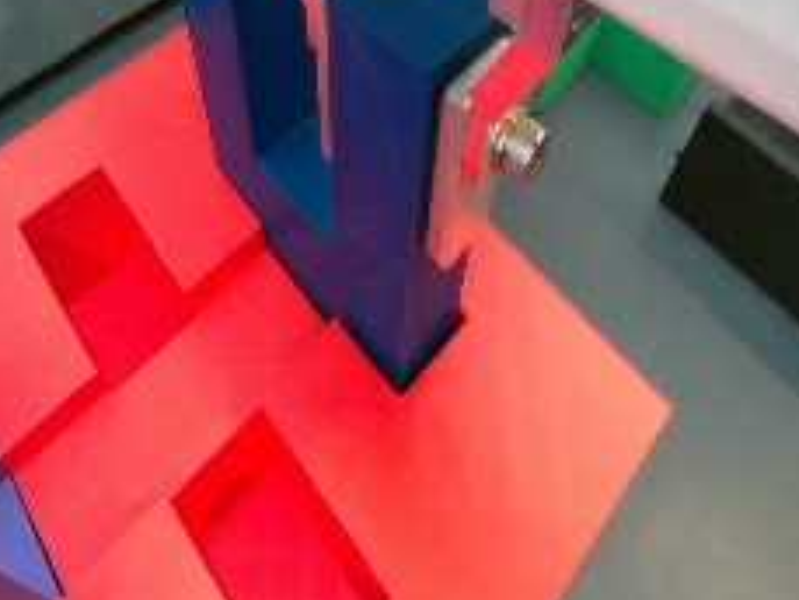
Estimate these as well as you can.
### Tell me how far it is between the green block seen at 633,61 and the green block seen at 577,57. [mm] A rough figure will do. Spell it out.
thirty-two millimetres

